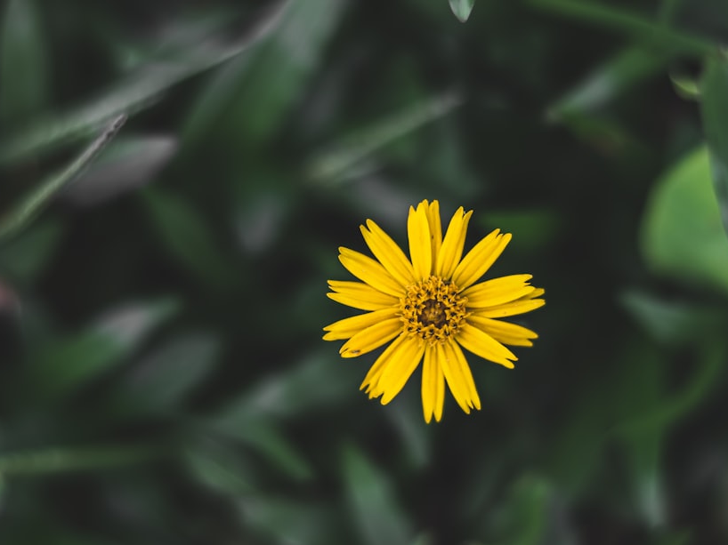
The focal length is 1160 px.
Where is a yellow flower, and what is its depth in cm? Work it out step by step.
Location: (431, 308)
Edge pixels: (327, 294), (541, 305)
Size in the image = sqrt((541 - 327)^2 + (305 - 294)^2) = 214 px
Physical size: about 2.4 cm
Distance = focal length * physical size / size in the image = 1160 * 2.4 / 214 = 13.0 cm
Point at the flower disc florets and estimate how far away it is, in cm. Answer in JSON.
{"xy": [432, 309], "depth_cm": 13.2}
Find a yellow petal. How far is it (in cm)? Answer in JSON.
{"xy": [498, 291], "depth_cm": 12.7}
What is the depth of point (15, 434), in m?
0.19
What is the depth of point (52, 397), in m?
0.19
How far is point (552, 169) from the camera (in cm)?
20.1
